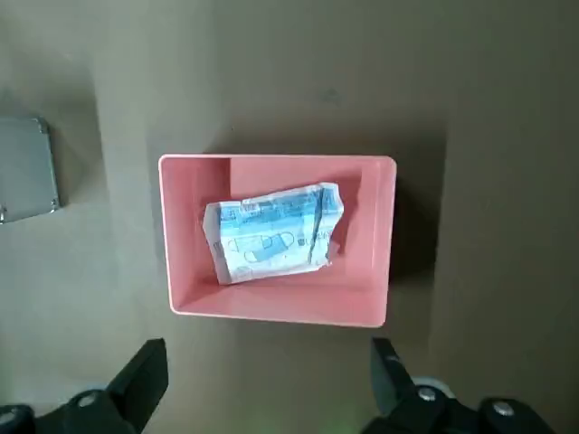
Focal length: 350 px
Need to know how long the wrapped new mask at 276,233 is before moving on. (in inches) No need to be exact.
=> About 9 inches.
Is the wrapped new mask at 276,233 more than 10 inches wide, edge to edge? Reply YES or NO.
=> NO
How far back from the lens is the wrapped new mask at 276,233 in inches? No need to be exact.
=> Roughly 22 inches.
